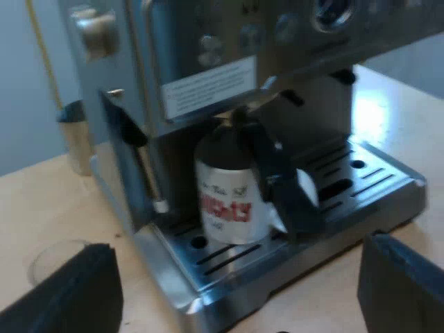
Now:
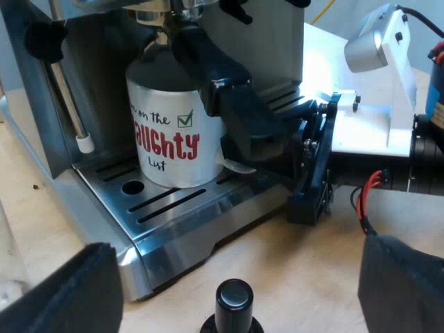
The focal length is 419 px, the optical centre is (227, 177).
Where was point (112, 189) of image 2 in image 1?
[181, 244]
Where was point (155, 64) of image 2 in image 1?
[218, 144]
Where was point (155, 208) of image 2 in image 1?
[217, 262]
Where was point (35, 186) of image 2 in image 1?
[117, 235]
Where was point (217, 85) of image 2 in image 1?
[270, 182]
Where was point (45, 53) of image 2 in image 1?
[134, 141]
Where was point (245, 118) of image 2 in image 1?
[291, 213]
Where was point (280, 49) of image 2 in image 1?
[328, 111]
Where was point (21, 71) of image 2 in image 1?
[114, 151]
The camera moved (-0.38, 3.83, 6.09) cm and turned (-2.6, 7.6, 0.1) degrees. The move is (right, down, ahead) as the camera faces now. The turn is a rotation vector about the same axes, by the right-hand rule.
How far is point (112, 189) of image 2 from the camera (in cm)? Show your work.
In image 1: (181, 244)
Lens distortion: small
With the camera's turn undone = (181, 244) rotated by (2.6, -7.6, -0.1) degrees = (124, 226)
Shift in y = 226 − 189 = 37 px
Pixels from centre = 226 − 177 = 49 px
Depth = (focal length × move down − pixels from centre × move ahead) ÷ shift = (419 × 3.83 − 49 × 6.09) ÷ 37 = (1604.77 − 298.41) ÷ 37 = 1306.36 ÷ 37 = 35.3 cm
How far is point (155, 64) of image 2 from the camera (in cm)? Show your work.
In image 1: (218, 144)
Lens distortion: small
With the camera's turn undone = (218, 144) rotated by (2.6, -7.6, -0.1) degrees = (162, 124)
Shift in y = 124 − 64 = 60 px
Pixels from centre = 124 − 177 = -53 px
Depth = (focal length × move down − pixels from centre × move ahead) ÷ shift = (419 × 3.83 − (-53) × 6.09) ÷ 60 = (1604.77 − (-322.77)) ÷ 60 = 1927.54 ÷ 60 = 32.1 cm
